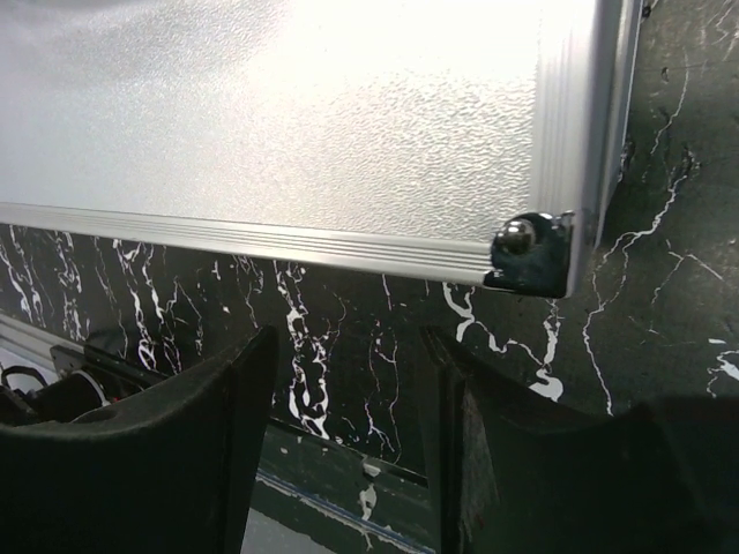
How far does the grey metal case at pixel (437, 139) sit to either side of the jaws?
Right: 2.0 cm.

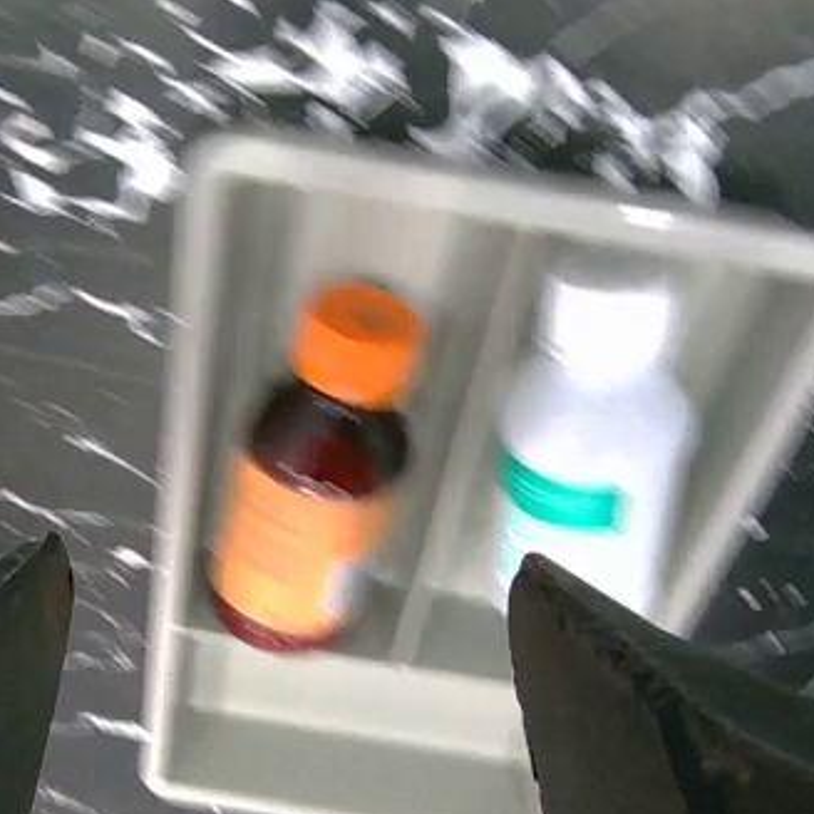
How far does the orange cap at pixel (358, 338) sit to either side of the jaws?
Right: 1.6 cm.

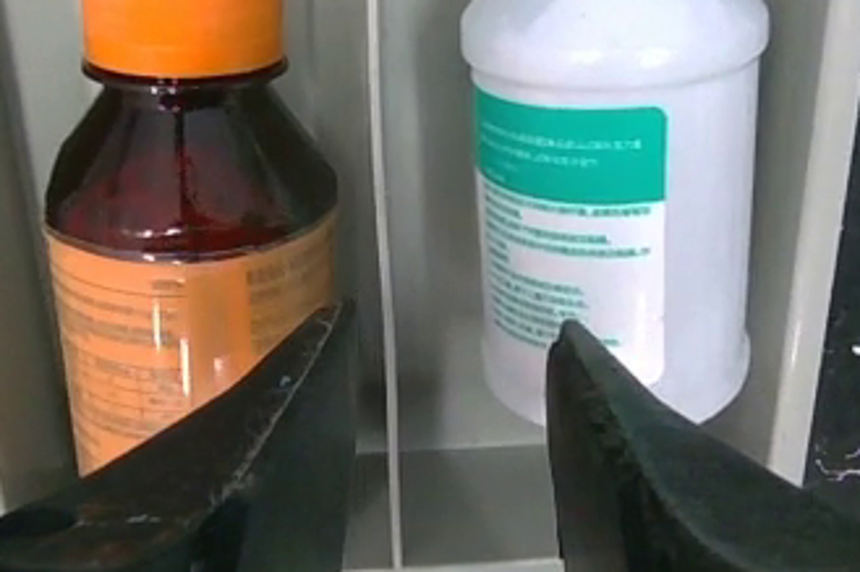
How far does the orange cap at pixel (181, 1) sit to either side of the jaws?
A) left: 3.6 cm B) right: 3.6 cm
A) left: 3.6 cm

